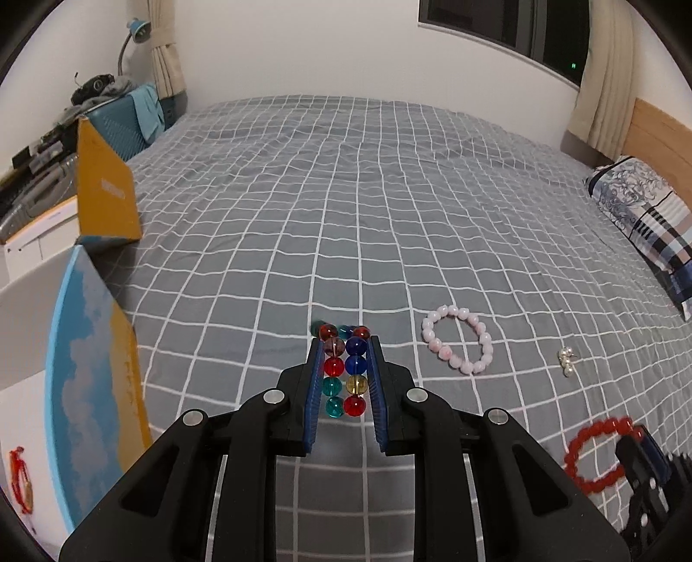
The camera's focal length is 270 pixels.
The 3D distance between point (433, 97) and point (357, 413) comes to 110.6 centimeters.
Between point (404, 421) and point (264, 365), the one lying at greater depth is point (264, 365).
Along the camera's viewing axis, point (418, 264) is 30.8 centimeters out.
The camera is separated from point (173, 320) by 22.6 centimeters.
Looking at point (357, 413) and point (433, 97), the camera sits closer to point (357, 413).
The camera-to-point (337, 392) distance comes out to 11.2 centimeters.
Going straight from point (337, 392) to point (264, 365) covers 11.2 centimeters.
